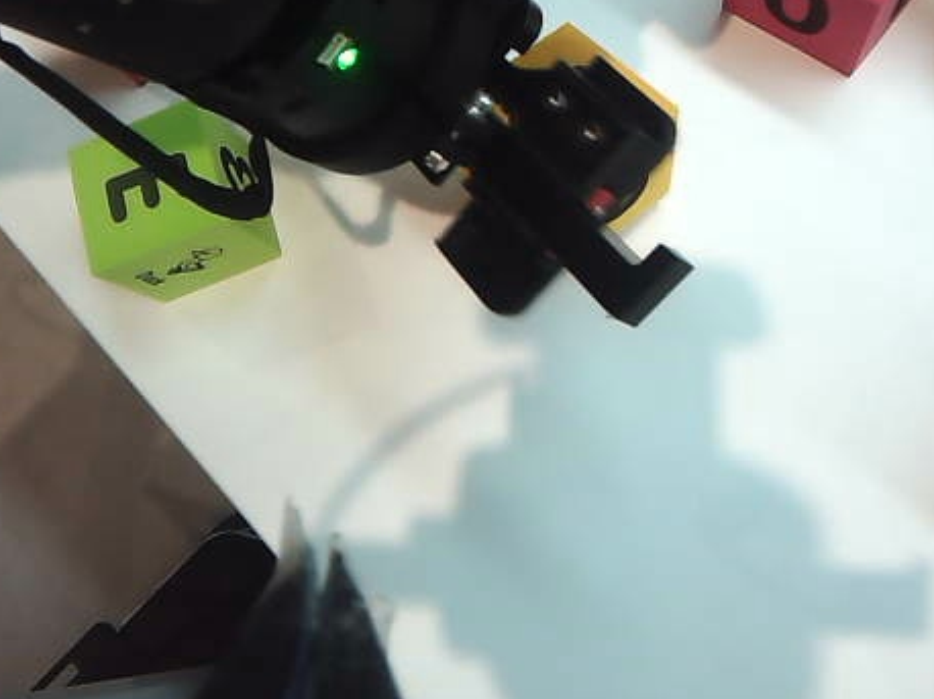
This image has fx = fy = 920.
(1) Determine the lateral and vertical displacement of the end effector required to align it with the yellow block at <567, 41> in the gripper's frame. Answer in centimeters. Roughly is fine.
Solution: 5 cm to the right, then 2 cm down
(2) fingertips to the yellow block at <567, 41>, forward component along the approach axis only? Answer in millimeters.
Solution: 208 mm
